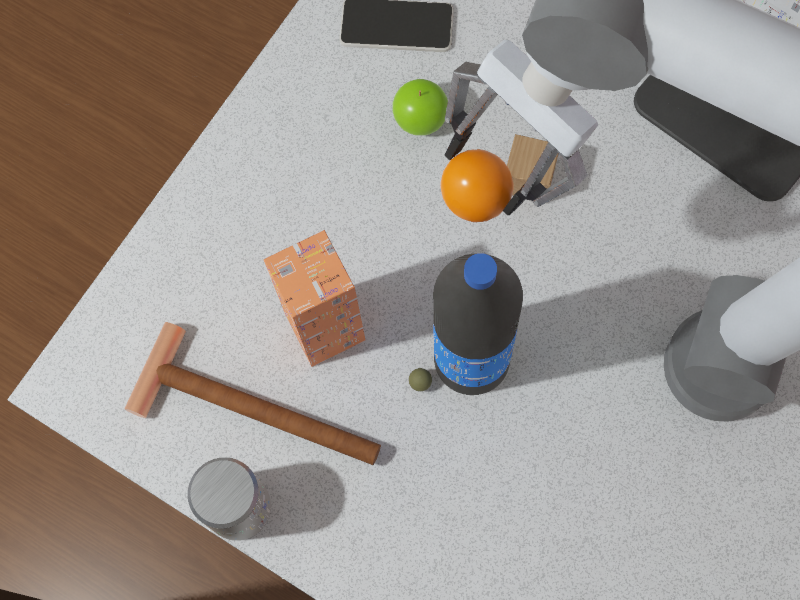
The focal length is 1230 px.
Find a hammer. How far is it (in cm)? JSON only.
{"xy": [235, 400], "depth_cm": 139.1}
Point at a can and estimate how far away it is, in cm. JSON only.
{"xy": [229, 499], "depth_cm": 127.1}
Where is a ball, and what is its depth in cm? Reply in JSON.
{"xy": [420, 379], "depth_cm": 139.0}
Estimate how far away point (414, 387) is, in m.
1.396
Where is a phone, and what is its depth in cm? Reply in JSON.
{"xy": [397, 25], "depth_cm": 155.2}
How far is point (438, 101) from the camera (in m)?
1.464
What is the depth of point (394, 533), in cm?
136.4
